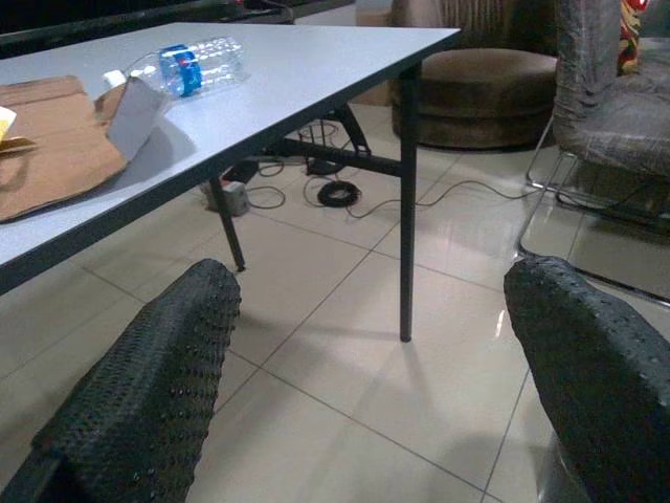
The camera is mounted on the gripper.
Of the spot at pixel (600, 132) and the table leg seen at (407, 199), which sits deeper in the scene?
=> The spot at pixel (600, 132).
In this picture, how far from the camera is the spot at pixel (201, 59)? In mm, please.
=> Around 477 millimetres.
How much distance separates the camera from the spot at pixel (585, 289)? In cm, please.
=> Around 7.7 centimetres.
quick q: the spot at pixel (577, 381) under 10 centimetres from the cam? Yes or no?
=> Yes.
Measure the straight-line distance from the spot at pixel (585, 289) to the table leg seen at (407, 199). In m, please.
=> Around 0.761 metres.
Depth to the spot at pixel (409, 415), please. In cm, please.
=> Around 90.7 centimetres.
